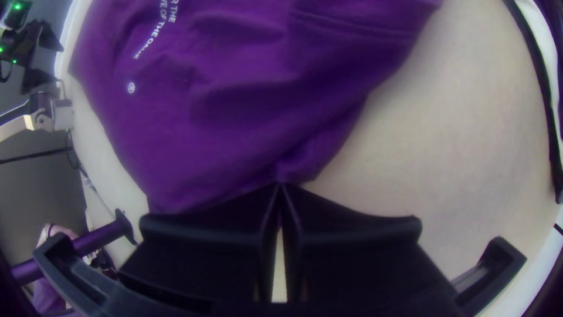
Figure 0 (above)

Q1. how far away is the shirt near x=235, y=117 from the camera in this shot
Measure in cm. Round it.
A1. About 11 cm.

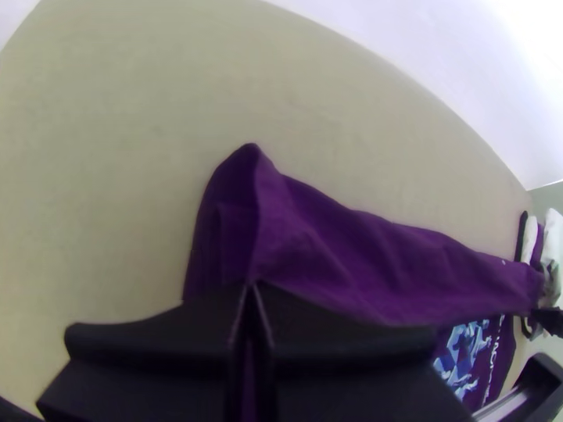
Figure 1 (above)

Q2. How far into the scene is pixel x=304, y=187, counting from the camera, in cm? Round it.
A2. About 19 cm.

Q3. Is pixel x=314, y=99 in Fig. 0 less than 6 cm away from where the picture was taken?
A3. No.

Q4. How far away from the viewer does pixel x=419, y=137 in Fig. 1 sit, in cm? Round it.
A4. About 29 cm.

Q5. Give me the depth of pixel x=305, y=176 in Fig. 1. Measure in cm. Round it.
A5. About 21 cm.

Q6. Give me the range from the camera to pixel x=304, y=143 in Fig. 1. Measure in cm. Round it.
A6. About 21 cm.

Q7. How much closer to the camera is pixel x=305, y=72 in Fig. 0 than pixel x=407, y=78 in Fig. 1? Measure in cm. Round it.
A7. 22 cm.

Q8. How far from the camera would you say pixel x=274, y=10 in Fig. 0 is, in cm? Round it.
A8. About 11 cm.

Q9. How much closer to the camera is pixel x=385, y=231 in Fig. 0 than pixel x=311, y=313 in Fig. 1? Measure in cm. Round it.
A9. 3 cm.

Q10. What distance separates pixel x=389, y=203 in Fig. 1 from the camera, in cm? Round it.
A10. About 25 cm.

